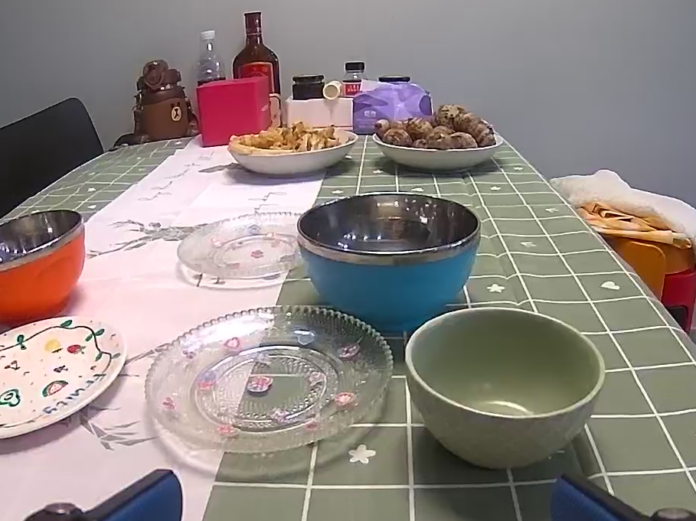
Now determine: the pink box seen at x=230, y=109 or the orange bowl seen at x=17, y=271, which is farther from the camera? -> the pink box
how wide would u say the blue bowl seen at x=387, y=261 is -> around 11.1 centimeters
